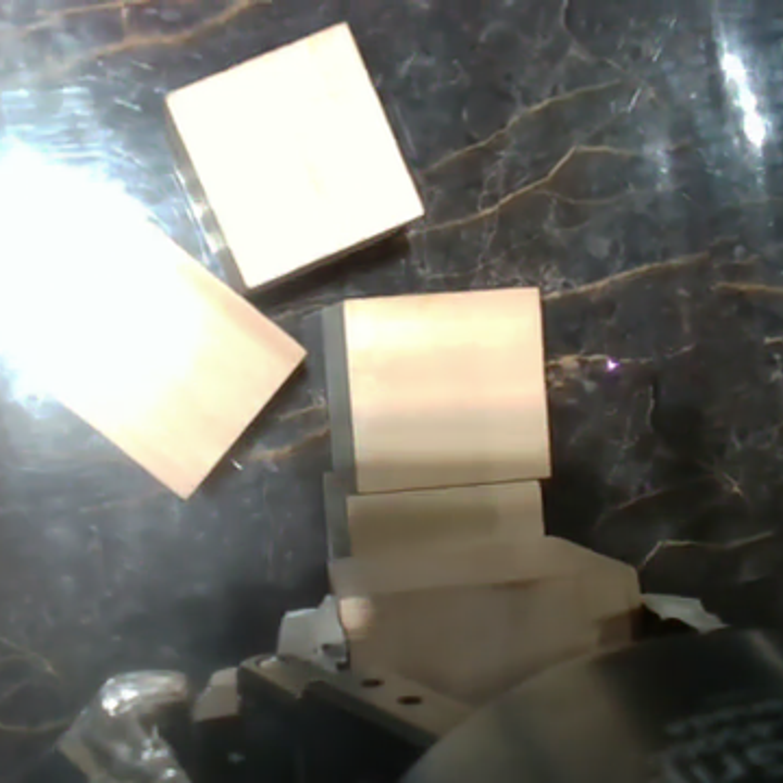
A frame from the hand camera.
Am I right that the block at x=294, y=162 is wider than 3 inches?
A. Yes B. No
B. No
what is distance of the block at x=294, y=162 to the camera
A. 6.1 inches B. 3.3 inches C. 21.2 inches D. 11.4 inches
D. 11.4 inches
